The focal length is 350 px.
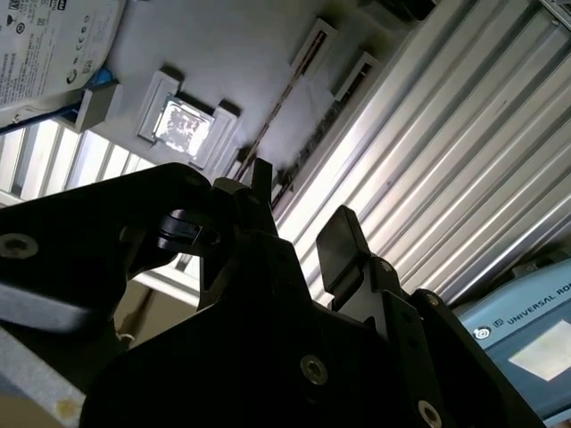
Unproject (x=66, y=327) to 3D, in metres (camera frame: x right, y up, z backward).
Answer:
(-0.038, -0.020, -0.061)

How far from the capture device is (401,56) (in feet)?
0.824

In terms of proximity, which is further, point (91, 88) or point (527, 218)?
point (527, 218)

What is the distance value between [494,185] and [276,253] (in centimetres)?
27.8

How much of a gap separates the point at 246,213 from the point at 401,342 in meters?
0.056

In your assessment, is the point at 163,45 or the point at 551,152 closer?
the point at 163,45

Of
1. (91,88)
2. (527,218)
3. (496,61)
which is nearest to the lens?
(91,88)

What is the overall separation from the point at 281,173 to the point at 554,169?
22.8 centimetres

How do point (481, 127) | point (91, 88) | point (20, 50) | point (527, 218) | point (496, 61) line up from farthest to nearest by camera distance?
point (527, 218), point (481, 127), point (496, 61), point (91, 88), point (20, 50)

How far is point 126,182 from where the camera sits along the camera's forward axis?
0.310 ft

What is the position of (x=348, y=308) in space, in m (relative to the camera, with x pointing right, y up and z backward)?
(0.021, -0.031, -0.114)

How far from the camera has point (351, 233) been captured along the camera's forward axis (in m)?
0.134

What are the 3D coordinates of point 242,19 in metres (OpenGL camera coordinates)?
(-0.028, 0.130, -0.235)

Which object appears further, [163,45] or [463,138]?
[463,138]

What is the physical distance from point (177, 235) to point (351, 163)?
0.214 meters

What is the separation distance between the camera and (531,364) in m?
0.359

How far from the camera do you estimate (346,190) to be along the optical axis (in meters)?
0.301

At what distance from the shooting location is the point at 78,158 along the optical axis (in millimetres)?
289

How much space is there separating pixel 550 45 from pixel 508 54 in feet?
0.090

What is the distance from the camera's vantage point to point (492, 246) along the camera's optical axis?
329 mm

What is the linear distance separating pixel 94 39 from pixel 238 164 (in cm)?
12.1

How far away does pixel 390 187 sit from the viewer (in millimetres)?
300

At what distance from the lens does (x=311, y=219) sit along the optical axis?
31.6cm
